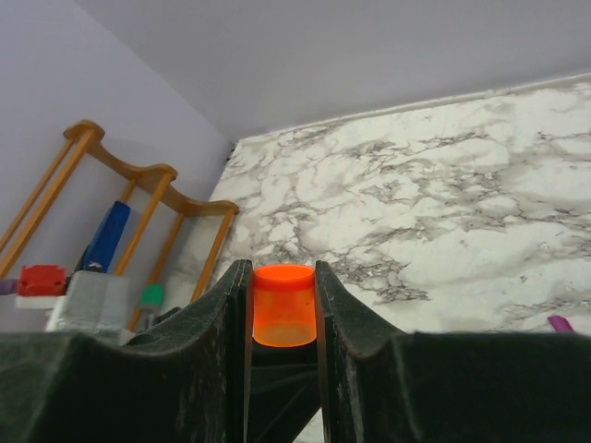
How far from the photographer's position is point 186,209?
0.81 metres

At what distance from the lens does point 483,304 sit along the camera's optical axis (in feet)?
1.33

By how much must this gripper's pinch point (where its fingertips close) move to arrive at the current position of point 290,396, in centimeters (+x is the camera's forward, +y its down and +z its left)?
(6.4, 8.3, -0.1)

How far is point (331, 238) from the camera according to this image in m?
0.58

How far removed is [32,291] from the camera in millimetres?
164

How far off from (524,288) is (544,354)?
16.77 inches

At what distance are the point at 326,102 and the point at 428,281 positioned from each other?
418 mm

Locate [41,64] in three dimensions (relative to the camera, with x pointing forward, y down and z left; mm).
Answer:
(637, -285, 458)

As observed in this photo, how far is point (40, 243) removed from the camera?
630mm

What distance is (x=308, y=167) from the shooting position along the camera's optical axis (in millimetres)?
703

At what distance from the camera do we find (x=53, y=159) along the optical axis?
2.144 ft

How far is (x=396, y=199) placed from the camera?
54.6cm

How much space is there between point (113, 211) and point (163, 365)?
2.311 ft

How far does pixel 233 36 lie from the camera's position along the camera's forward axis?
2.095 feet

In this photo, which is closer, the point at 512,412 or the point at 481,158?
the point at 512,412

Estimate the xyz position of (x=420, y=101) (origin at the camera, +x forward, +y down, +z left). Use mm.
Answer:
(625, -214, -212)

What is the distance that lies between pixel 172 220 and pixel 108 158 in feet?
0.64

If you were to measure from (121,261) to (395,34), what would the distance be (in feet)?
1.85

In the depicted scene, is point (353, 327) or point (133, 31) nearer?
point (353, 327)

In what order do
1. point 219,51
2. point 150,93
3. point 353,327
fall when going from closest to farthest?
point 353,327 < point 219,51 < point 150,93

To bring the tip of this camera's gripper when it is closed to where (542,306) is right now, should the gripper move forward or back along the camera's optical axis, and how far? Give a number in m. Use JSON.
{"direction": "forward", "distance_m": 0.223}

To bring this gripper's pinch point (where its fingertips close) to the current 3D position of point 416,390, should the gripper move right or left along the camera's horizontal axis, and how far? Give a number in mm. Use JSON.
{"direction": "right", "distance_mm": 16}

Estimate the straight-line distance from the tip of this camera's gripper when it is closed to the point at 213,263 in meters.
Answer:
0.56

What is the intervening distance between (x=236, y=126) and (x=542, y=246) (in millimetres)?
701

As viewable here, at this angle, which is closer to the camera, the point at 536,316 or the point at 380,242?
the point at 536,316

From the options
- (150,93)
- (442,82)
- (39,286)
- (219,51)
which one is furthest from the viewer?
(150,93)

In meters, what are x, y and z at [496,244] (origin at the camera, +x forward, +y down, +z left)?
(0.431, 0.024, -0.237)
